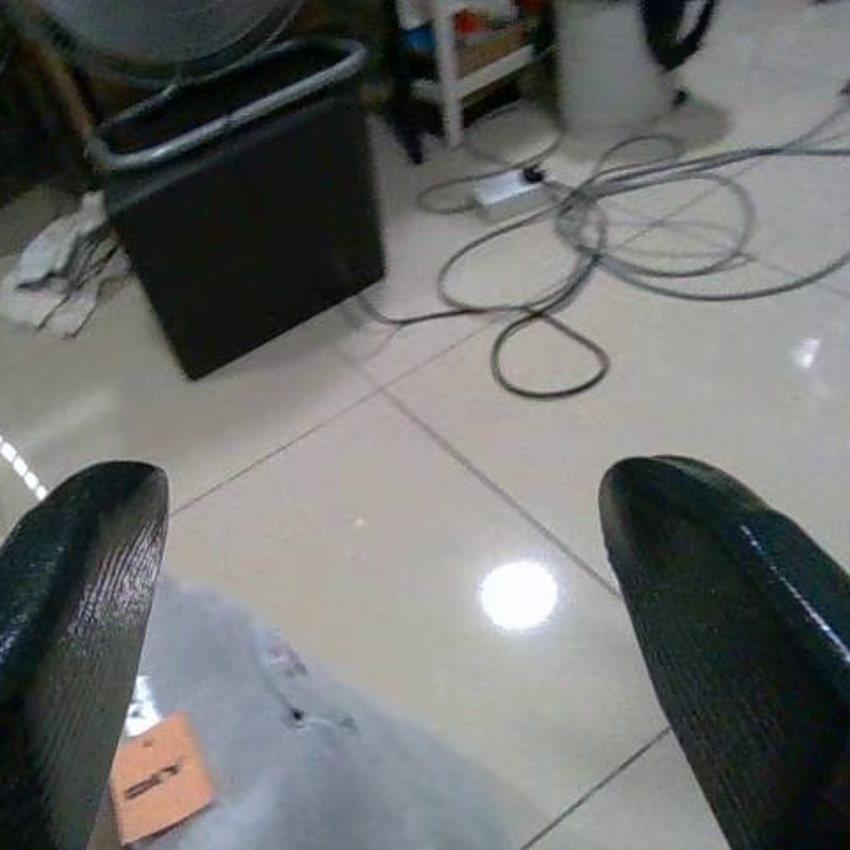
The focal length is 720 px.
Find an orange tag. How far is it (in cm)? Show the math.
Location: (158, 780)
Edge pixels: (113, 798), (203, 756)
Apparent span = √((203 - 113)² + (798 - 756)²) = 99 px
True span ≈ 4.4 cm
Distance from the camera = focal length · true span / apparent span = 720 · 4.4 / 99 = 32.0 cm
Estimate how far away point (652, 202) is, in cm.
115.6
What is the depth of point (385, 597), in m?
0.806
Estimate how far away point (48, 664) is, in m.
0.062
